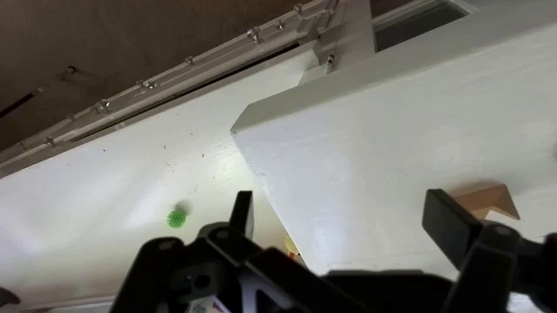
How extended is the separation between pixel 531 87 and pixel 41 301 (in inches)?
56.09

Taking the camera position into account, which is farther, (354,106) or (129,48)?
(129,48)

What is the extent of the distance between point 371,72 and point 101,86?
5.668 feet

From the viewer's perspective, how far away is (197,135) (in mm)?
557

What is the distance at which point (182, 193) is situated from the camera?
0.647 meters

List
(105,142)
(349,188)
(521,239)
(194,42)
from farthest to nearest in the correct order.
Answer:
(194,42), (105,142), (349,188), (521,239)

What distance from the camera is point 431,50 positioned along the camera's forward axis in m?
0.237

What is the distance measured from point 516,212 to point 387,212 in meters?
0.098

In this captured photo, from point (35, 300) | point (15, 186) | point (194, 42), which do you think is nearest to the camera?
point (15, 186)

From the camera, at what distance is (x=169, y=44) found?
141.5 centimetres

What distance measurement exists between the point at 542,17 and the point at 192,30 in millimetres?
1351

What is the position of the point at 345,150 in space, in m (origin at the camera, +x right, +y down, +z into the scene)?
(0.055, -0.007, 0.271)

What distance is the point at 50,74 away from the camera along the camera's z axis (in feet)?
5.482

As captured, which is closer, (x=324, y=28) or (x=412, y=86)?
(x=412, y=86)

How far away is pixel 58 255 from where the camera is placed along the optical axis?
0.913m

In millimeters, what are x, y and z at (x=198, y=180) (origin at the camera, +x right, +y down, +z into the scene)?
(-159, 43, 618)

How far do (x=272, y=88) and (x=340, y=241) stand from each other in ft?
0.841

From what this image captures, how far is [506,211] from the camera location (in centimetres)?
24.7

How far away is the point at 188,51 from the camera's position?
1.415 m

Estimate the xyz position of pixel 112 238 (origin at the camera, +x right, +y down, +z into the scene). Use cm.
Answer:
(-42.2, 20.0, 80.0)

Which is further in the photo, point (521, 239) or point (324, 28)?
point (324, 28)

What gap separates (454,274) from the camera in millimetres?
325

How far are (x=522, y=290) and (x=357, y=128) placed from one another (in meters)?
0.163
